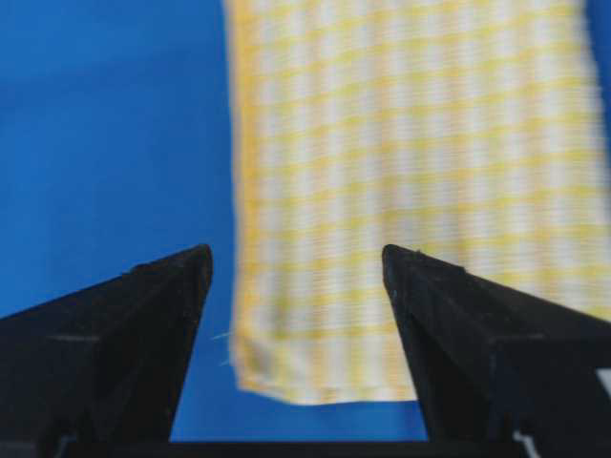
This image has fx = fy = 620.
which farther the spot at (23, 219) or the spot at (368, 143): The spot at (23, 219).
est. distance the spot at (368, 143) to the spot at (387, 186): 18 mm.
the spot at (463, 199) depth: 218 mm.
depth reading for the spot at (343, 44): 236 mm.
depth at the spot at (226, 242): 240 mm.
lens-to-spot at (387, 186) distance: 224 mm.
